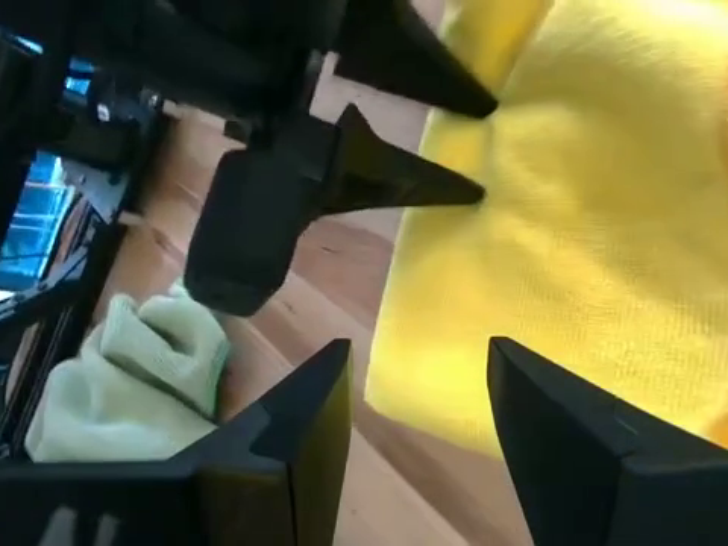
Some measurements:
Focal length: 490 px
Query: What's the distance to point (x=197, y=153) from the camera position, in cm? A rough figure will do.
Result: 41 centimeters or so.
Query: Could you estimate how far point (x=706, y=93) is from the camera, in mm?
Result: 154 millimeters, roughly.
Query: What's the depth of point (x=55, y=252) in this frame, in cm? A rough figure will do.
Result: Approximately 57 centimeters.
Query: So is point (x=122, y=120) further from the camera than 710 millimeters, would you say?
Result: no
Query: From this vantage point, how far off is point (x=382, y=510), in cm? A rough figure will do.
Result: It's about 22 centimeters away.
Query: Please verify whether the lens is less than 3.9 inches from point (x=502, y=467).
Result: no
